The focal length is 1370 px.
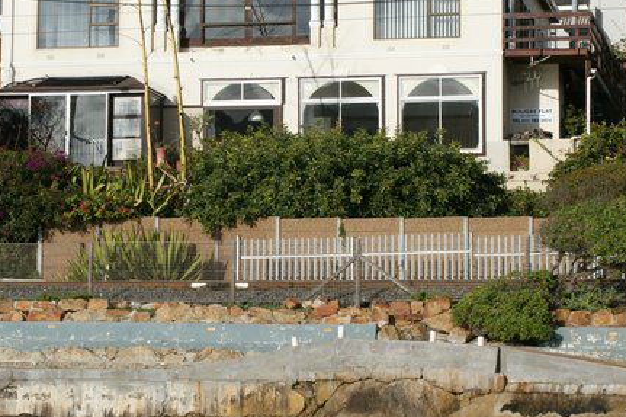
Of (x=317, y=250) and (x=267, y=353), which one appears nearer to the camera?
(x=267, y=353)

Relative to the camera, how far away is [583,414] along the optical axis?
18809 millimetres

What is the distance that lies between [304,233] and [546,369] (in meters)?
10.5

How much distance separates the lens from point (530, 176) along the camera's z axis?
35.6m

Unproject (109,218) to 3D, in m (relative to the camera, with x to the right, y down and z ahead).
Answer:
(-4.61, 0.23, 31.35)

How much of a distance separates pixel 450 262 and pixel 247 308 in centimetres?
433

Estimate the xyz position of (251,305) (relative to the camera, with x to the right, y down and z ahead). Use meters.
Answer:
(-1.15, 1.83, 25.89)

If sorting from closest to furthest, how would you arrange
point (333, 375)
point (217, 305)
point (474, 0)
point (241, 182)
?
point (333, 375), point (217, 305), point (241, 182), point (474, 0)

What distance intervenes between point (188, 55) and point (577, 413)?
71.4 ft

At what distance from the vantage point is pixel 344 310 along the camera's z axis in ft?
82.4

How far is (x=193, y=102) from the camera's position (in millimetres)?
37727

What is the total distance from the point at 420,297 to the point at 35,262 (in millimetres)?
8194

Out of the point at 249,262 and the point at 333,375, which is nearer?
the point at 333,375

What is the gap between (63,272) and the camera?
2838cm

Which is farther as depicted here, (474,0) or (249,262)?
(474,0)

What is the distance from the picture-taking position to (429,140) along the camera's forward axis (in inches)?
1384

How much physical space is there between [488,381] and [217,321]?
6.17 metres

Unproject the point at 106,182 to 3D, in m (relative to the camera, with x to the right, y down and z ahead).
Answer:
(-4.86, -0.62, 32.60)

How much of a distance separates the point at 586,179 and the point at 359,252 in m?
7.71

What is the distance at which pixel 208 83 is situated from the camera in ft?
124

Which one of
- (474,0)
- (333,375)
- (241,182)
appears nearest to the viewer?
(333,375)

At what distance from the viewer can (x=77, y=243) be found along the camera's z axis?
29.2 meters

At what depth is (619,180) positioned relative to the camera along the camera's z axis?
30.8 m
